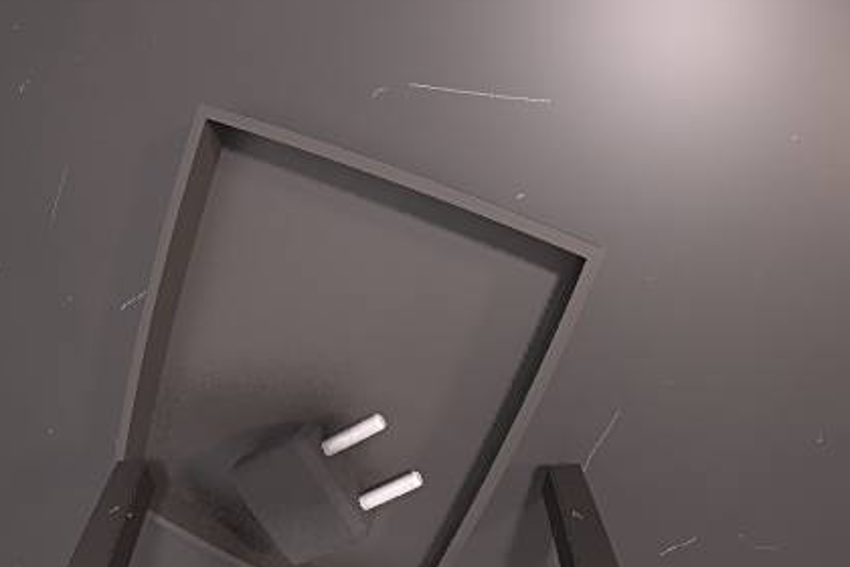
- gripper proximity winner the plug vs the tray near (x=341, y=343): plug
